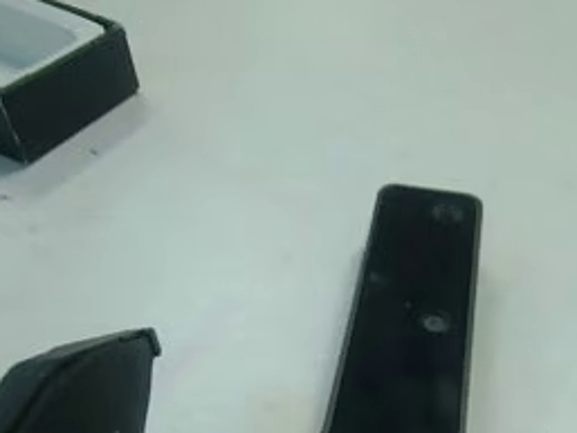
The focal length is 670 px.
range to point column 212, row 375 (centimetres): 15.6
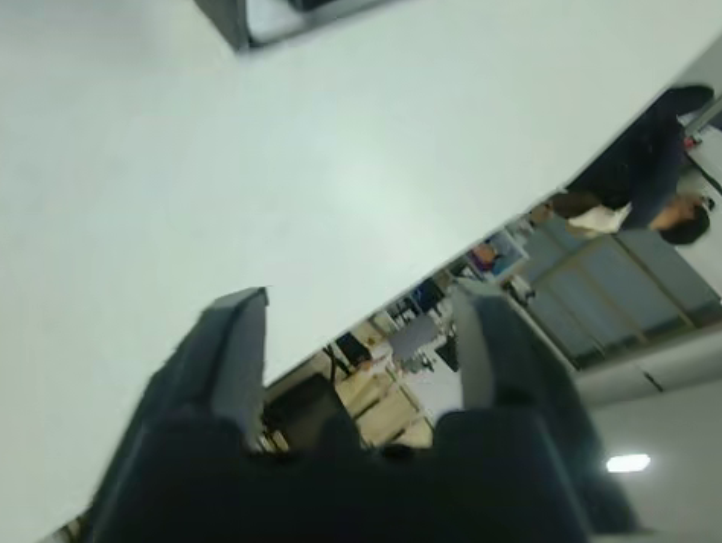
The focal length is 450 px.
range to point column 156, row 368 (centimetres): 28.7
